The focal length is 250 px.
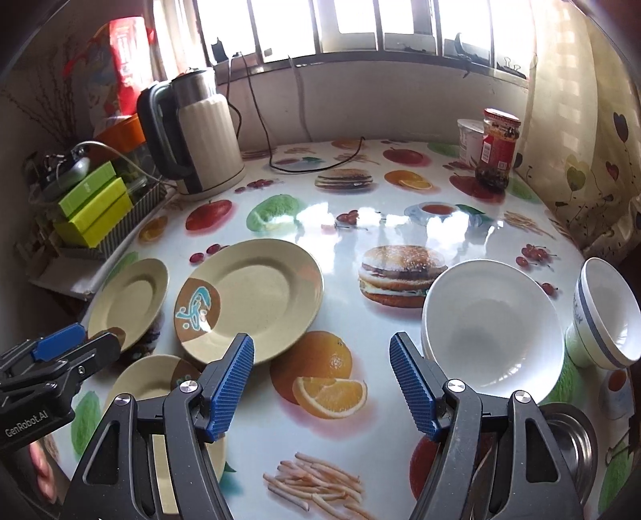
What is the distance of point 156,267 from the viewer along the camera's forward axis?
265 mm

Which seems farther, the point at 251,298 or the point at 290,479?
the point at 251,298

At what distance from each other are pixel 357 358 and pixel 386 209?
0.671 feet

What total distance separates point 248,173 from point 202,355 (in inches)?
15.24

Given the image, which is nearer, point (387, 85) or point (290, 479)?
point (290, 479)

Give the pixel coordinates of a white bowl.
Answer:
(493, 328)

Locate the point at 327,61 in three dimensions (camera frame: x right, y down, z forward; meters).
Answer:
(0.017, -0.471, 0.401)

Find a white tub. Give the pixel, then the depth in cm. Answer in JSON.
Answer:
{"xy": [468, 136], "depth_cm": 34.5}

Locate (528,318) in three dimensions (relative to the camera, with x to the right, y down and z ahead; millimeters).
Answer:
(151, 34, 129)

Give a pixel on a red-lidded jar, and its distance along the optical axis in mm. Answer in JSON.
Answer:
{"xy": [496, 147], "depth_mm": 274}

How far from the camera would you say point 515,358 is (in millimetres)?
130

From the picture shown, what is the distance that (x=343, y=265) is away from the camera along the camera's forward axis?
251 mm

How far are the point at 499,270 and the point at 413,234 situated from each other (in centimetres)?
13.4

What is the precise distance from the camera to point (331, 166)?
417 millimetres

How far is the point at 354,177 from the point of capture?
38.2cm

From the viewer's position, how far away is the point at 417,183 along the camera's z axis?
0.352m

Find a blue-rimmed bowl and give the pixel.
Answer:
(605, 316)

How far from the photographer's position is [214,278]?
24.5cm

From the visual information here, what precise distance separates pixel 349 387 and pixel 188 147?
1.362ft

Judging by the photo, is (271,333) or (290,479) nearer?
(290,479)

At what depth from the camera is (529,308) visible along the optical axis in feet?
0.425

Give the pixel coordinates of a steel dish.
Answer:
(577,443)
